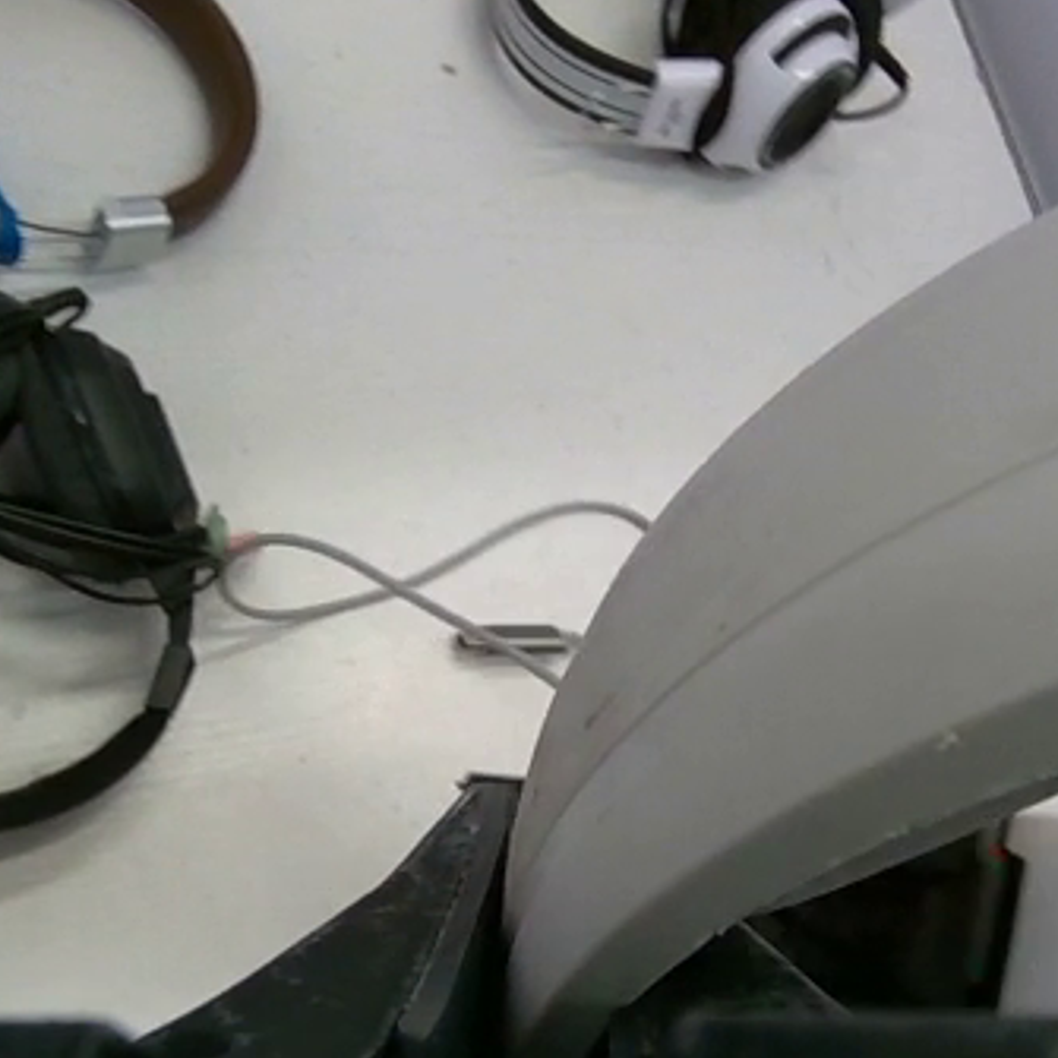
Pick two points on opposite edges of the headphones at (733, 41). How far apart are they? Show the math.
True span ≈ 19.7 cm
Endpoints: (497, 41), (879, 41)
Apparent span = 879 − 497 = 382 px
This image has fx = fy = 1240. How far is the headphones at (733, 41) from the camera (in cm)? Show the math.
Depth = focal length × true span ÷ apparent span = 1240 × 19.7 ÷ 382 = 63.9 cm
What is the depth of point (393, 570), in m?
0.526
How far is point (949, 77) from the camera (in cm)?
78.5
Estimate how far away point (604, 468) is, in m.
0.588
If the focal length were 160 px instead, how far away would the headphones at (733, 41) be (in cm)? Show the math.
Depth = focal length × true span ÷ apparent span = 160 × 19.7 ÷ 382 = 8.3 cm
